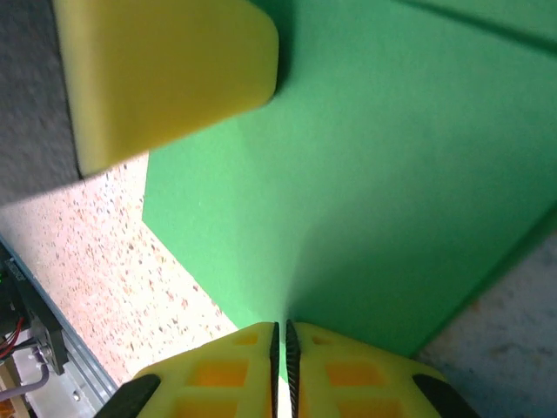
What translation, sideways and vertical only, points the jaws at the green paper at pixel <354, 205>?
right: 14 mm; up: 43 mm
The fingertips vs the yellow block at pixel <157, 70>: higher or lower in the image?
lower
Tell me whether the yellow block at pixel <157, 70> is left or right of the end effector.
left
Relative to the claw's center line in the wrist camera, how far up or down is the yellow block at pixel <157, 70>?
up: 69 mm
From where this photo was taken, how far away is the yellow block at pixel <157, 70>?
about 48 mm
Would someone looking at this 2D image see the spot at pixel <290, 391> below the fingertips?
yes
